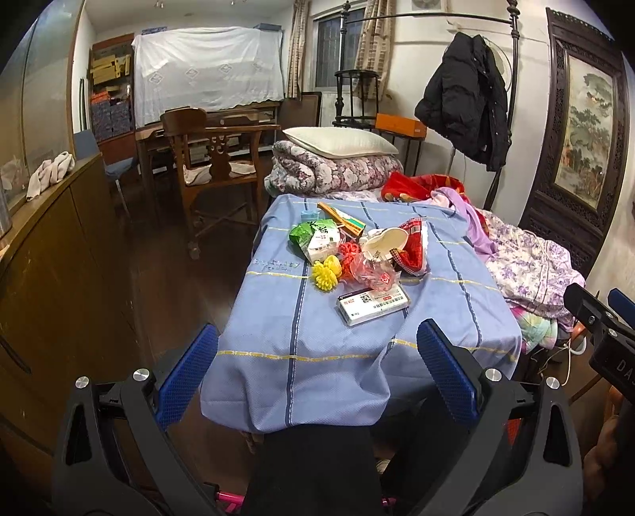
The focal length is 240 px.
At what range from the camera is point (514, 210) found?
1264 mm

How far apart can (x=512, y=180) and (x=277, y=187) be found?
156.3cm

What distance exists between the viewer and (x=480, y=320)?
332 mm

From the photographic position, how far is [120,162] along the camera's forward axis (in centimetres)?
153.8

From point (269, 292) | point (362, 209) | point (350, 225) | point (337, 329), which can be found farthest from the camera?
point (362, 209)

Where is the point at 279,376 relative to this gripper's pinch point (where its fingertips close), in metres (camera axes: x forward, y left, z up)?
(0.152, 0.049, -0.121)

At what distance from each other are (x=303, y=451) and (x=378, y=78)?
7.689ft

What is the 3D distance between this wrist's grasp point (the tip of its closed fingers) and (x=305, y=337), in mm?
193

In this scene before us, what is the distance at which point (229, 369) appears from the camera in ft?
0.897

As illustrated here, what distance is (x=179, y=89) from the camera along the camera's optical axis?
2030 millimetres

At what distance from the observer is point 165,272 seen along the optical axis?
3.675 feet

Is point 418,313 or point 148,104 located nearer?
point 418,313

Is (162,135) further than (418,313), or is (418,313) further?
(162,135)

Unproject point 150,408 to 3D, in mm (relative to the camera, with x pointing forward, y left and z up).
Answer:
(48, 49, -45)

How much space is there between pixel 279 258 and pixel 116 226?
41.98 inches

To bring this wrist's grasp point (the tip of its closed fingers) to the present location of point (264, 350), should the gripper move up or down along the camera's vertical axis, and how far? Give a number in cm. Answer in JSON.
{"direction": "down", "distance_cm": 9.0}

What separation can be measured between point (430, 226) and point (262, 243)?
0.423 metres

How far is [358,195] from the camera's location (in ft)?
3.831

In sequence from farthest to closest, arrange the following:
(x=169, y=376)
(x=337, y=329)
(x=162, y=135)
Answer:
(x=162, y=135), (x=337, y=329), (x=169, y=376)

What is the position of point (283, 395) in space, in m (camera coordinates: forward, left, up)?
(0.275, 0.044, -0.183)

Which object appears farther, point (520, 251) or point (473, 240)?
point (520, 251)

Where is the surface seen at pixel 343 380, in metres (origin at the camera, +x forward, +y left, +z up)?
(0.287, -0.032, -0.165)

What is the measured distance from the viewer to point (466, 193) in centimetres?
148.0

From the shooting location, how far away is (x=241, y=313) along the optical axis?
33.2cm

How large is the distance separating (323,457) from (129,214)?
2.264m

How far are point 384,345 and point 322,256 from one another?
7.56 inches

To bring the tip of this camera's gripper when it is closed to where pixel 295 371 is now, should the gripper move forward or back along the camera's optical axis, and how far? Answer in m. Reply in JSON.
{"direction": "forward", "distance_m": 0.157}
